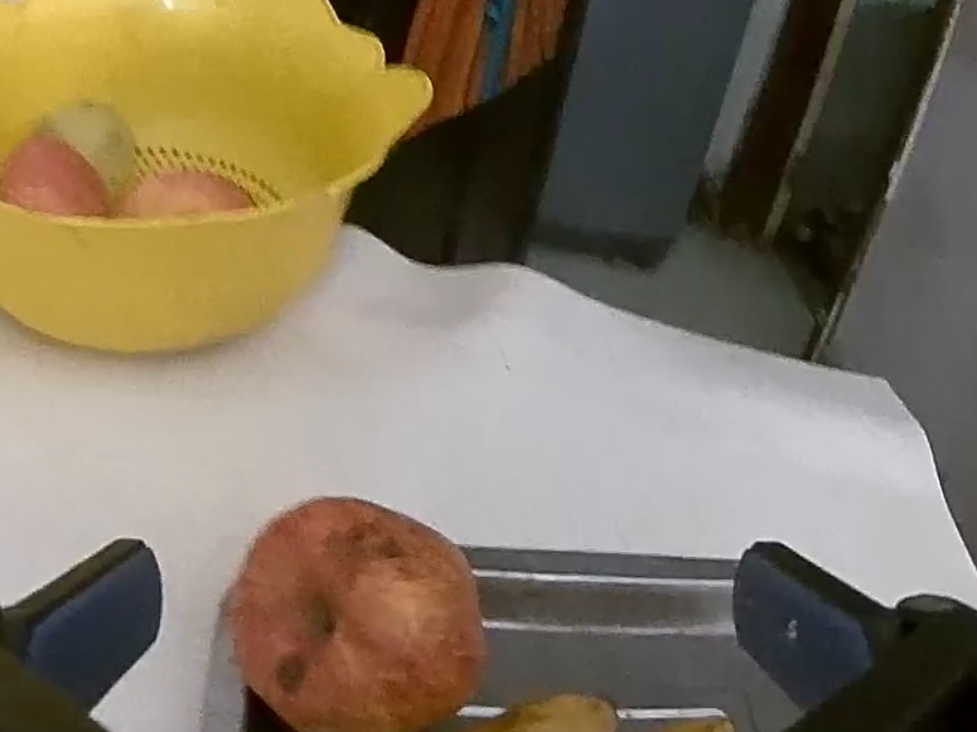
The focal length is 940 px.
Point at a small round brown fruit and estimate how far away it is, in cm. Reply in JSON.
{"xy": [351, 607], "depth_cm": 20.7}
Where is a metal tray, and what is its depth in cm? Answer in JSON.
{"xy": [638, 630], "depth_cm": 28.3}
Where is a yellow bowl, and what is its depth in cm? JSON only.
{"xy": [246, 85], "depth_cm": 42.5}
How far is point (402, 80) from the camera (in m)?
0.375
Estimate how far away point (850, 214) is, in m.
2.253
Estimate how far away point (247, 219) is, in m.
0.290
